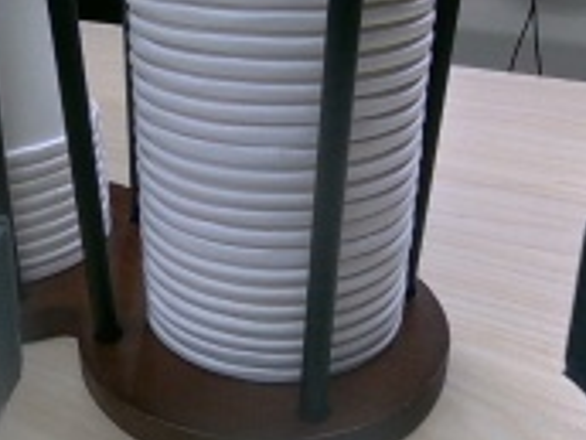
* **point (413, 438) camera range:** 19.2 centimeters
* **camera range to point (90, 288):** 19.7 centimeters
* **range to point (144, 370):** 19.3 centimeters
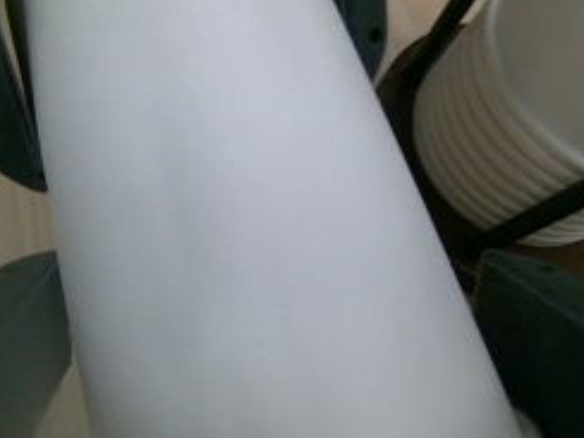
* **point (491, 422) camera range:** 6.8 centimeters
* **camera range to point (532, 10):** 13.7 centimeters
* **range to point (381, 77):** 20.3 centimeters
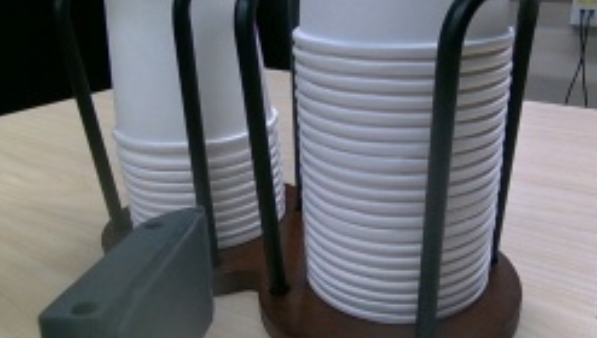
* **point (95, 201) camera range:** 33.5 centimeters
* **camera range to point (327, 133):** 17.0 centimeters
* **range to point (421, 3):** 14.6 centimeters
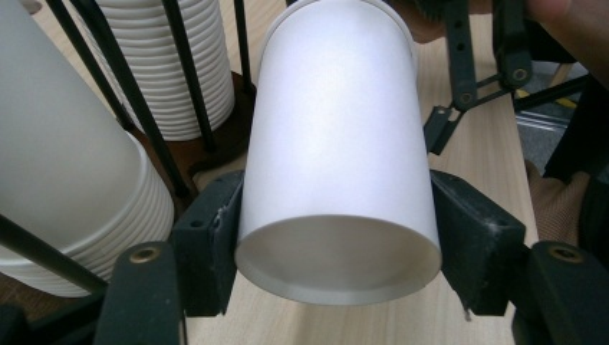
* **point (55, 203) camera range:** 10.9 centimeters
* **camera range to point (3, 161):** 9.2 centimeters
* **range to point (588, 160):** 37.5 centimeters
